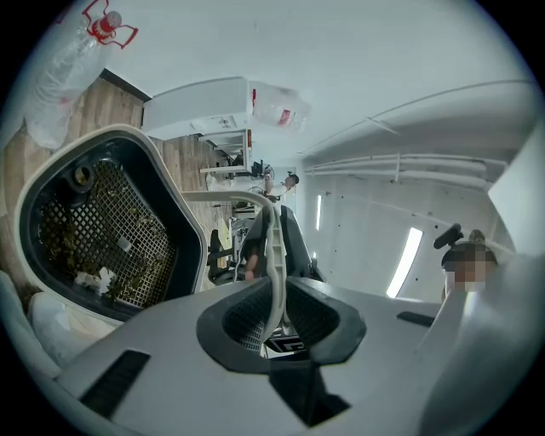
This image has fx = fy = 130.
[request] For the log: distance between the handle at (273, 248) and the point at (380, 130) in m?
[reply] about 2.13 m
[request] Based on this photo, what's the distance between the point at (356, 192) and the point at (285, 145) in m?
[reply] about 2.29 m
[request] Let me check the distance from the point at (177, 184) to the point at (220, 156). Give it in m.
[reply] about 1.78 m
